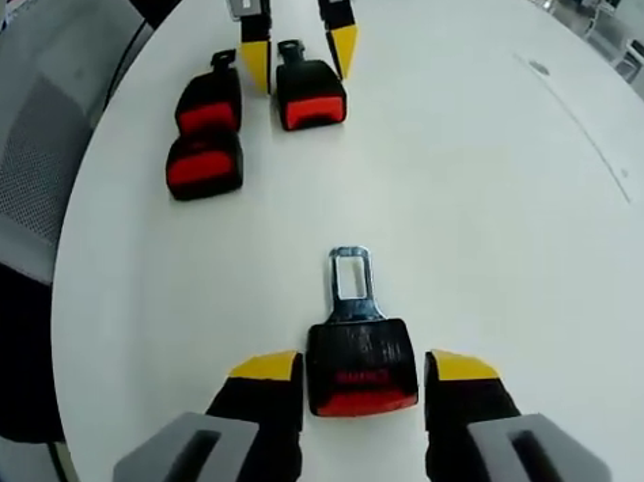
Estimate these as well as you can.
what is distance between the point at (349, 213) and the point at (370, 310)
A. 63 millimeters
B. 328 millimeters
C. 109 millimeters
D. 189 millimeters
A. 63 millimeters
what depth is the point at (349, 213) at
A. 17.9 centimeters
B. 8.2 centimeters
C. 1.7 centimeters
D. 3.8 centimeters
A. 17.9 centimeters
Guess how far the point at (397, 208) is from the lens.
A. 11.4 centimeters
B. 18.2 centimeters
B. 18.2 centimeters
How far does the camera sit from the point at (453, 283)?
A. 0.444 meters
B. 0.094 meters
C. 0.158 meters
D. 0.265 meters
C. 0.158 meters
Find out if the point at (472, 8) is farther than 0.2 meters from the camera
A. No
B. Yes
B. Yes
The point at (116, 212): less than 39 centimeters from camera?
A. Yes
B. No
A. Yes
